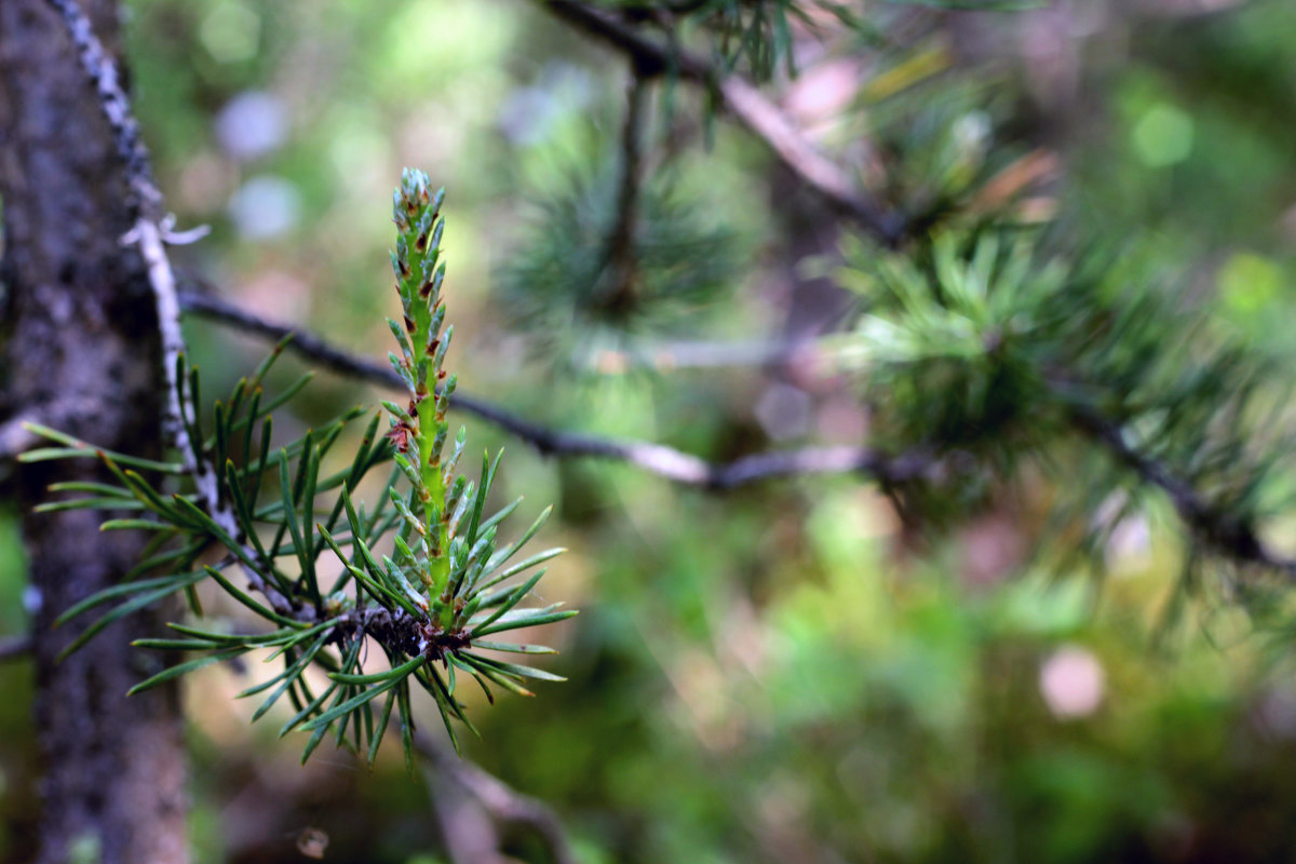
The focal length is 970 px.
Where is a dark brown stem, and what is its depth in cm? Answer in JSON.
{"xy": [601, 447], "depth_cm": 32.4}
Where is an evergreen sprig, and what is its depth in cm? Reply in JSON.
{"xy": [329, 532], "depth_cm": 19.8}
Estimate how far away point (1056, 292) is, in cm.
33.8
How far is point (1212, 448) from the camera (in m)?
0.331
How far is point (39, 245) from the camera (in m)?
0.266
